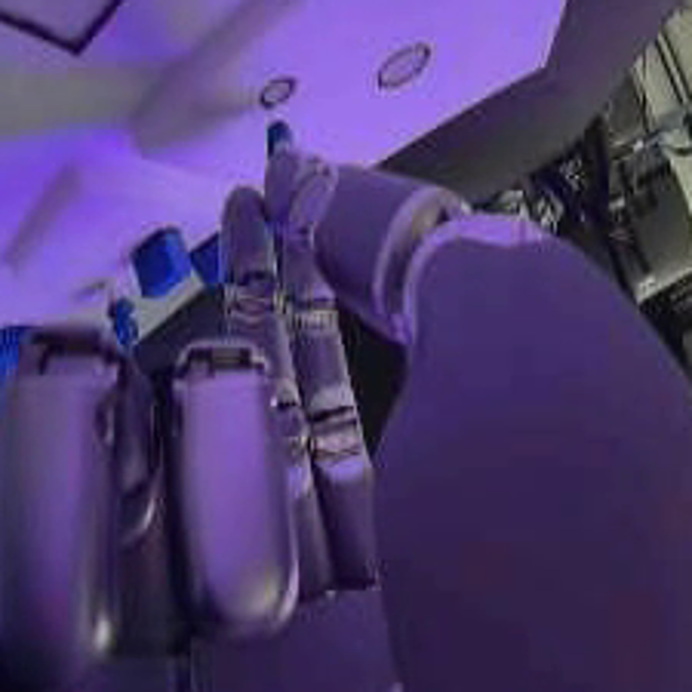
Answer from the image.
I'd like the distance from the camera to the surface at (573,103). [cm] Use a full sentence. The camera is separated from the surface at (573,103) by 32.1 cm.
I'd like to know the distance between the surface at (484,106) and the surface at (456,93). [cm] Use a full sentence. A string stretched from the surface at (484,106) to the surface at (456,93) would measure 5.0 cm.
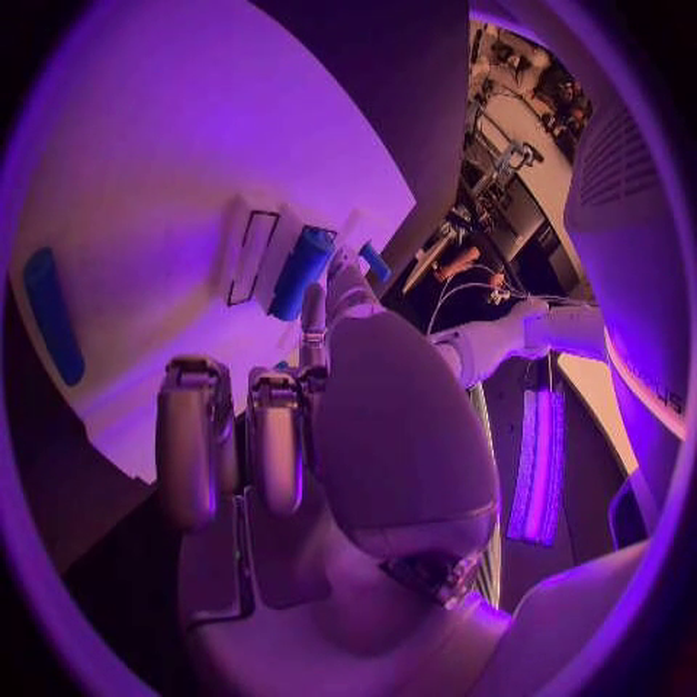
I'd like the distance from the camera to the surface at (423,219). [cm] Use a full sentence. The camera is separated from the surface at (423,219) by 38.2 cm.
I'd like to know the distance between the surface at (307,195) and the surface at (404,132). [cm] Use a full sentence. A string stretched from the surface at (307,195) to the surface at (404,132) would measure 10.4 cm.
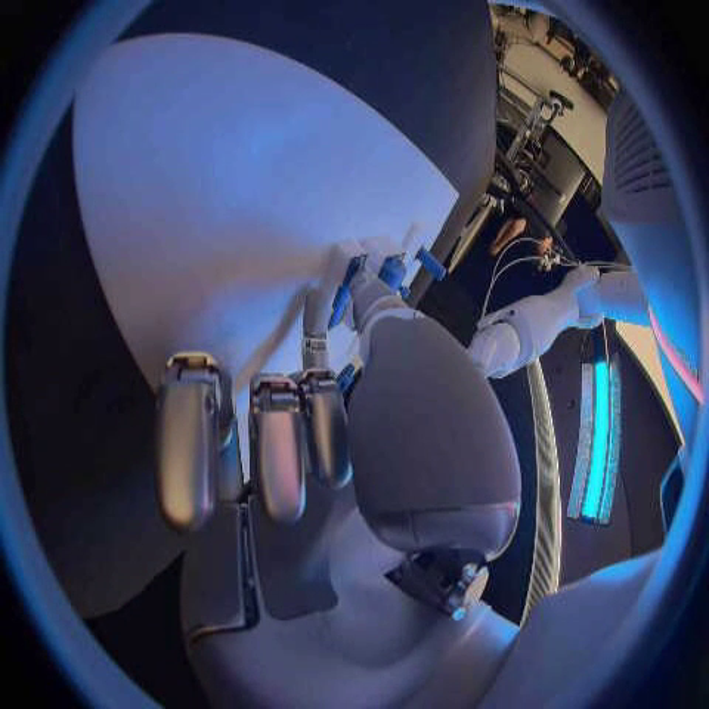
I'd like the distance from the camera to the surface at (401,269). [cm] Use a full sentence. The camera is separated from the surface at (401,269) by 14.9 cm.
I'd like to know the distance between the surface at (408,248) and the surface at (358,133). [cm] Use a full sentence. A string stretched from the surface at (408,248) to the surface at (358,133) would measure 15.1 cm.
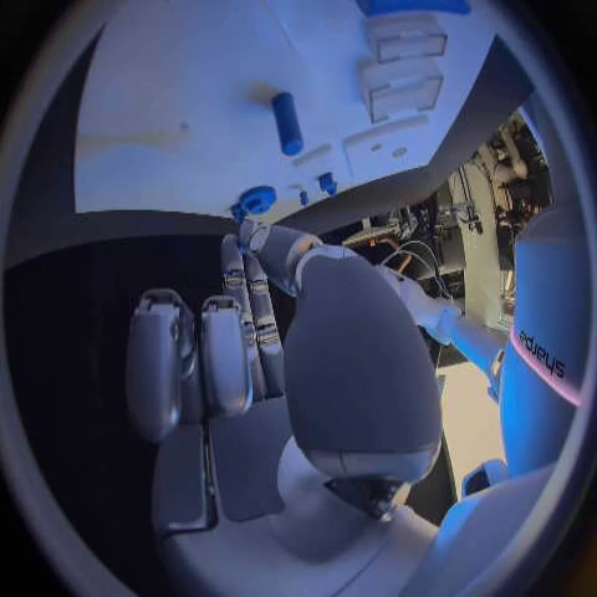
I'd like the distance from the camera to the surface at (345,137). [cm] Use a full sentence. The camera is separated from the surface at (345,137) by 15.7 cm.
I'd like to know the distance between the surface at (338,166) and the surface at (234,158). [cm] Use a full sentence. A string stretched from the surface at (338,166) to the surface at (234,158) would measure 15.0 cm.
